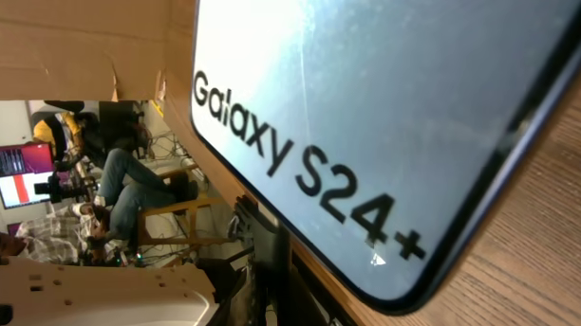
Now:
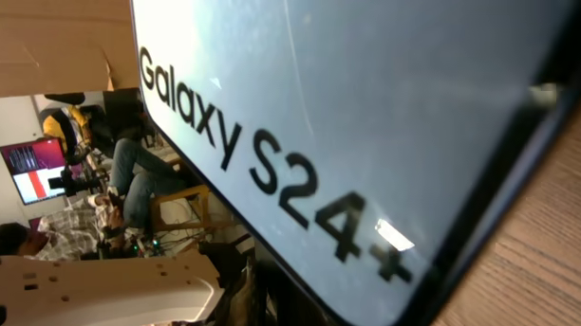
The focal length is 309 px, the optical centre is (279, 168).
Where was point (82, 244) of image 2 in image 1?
[61, 253]
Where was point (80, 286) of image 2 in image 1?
[85, 289]
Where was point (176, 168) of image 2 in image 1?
[166, 181]
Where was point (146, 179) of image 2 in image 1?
[136, 191]
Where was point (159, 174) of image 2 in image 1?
[150, 187]
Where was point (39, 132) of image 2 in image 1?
[29, 135]
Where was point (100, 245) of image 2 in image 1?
[81, 255]
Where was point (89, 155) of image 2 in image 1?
[79, 163]
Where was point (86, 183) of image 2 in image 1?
[73, 190]
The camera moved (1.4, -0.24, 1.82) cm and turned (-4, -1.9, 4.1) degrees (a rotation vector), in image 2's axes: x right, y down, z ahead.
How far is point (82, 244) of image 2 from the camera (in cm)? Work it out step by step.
Match in image 1: (61, 253)
Lens distortion: small
Without the rotation = (61, 253) rotated by (4, 1.9, -4.1) degrees = (85, 243)
Shift in x = 85 - 82 = 3 px, too small to triangulate
Depth by eye ~ 176.3 cm
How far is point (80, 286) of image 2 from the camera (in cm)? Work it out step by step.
Match in image 1: (85, 289)
Lens distortion: small
Without the rotation = (85, 289) rotated by (4, 1.9, -4.1) degrees = (112, 275)
Shift in x = 112 - 80 = 32 px
Pixels from centre = 112 - 279 = -167 px
Depth = (focal length * move right - pixels from centre * move ahead) / shift = (309 * 1.4 - (-167) * 1.82) / 32 = (432.6 - (-303.94)) / 32 = 736.54 / 32 = 23.0 cm
